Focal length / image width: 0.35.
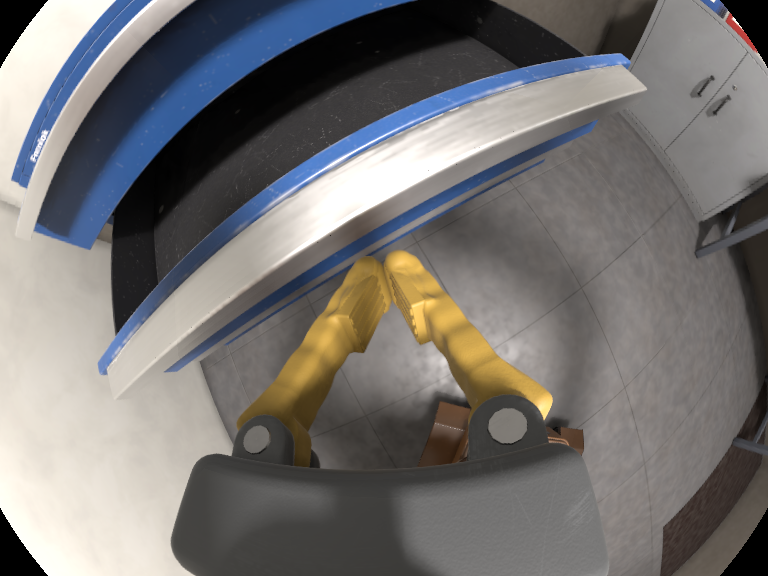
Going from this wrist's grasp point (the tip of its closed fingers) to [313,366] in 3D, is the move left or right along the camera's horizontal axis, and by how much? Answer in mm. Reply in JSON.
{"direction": "left", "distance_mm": 26}

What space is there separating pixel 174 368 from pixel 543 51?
1.996ft

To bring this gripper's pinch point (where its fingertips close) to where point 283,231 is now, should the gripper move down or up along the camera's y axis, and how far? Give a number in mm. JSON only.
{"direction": "up", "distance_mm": 24}

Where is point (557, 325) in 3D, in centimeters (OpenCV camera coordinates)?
(53.4, 11.5, 69.6)

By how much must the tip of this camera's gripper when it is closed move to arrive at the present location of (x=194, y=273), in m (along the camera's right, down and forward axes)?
(-0.124, -0.003, 0.006)

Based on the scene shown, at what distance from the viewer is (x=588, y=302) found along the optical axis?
68.4 centimetres

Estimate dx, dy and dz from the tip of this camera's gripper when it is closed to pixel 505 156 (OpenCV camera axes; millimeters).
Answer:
(71, -73, -1)

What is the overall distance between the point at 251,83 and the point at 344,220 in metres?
0.456

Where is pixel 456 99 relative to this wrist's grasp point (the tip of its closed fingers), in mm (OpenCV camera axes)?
(40, -104, -11)

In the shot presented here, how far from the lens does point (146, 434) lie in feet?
1.653

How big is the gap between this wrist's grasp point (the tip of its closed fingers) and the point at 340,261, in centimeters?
12.1

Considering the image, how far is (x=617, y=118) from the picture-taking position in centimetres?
74.3

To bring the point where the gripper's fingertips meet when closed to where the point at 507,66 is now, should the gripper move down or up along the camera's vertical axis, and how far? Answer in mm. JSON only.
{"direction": "up", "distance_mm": 299}

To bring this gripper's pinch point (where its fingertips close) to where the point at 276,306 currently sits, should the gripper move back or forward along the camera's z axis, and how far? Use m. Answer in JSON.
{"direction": "forward", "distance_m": 0.145}

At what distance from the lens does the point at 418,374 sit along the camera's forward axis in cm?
75.5

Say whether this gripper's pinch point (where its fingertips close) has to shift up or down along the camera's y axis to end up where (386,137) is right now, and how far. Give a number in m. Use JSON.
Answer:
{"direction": "up", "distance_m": 0.076}

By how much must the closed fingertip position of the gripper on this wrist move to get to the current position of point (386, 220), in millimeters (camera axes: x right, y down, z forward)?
(-1, -31, 8)

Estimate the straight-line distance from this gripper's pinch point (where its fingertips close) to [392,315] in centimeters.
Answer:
67.1

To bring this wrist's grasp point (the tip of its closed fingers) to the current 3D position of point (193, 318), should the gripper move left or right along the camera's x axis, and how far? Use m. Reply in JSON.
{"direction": "left", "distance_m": 0.120}
